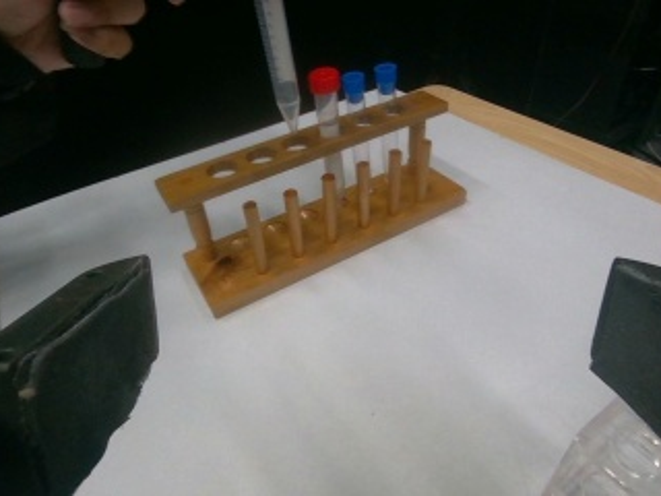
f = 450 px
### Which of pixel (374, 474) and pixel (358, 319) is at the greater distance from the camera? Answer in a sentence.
Of the pair pixel (374, 474) and pixel (358, 319), the one farther out is pixel (358, 319).

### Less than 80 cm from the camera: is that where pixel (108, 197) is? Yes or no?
Yes.

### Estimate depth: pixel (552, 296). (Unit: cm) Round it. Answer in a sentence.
Looking through the camera, pixel (552, 296) is about 32 cm away.

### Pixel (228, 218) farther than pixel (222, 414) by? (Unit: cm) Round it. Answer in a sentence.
The offset in depth of pixel (228, 218) relative to pixel (222, 414) is 15 cm.

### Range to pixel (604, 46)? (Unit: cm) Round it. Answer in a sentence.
The depth of pixel (604, 46) is 129 cm.

